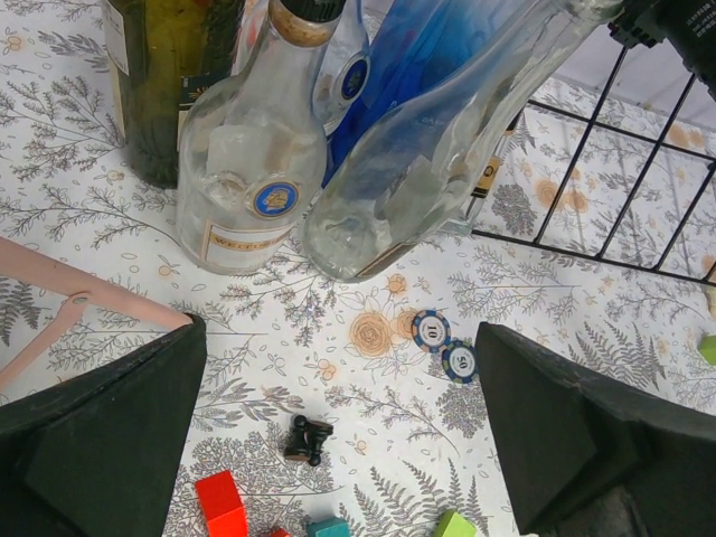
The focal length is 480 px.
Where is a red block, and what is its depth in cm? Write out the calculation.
Position in the image: (220, 501)
Endpoints: (201, 513), (242, 501)
Apparent size = √((242 − 201)² + (513 − 501)²) = 43 px
Actual size ≈ 2.8 cm
Distance = focal length × actual size / apparent size = 480 × 2.8 / 43 = 31.3 cm
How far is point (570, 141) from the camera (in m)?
0.598
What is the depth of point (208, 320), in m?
0.379
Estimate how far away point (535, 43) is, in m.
0.201
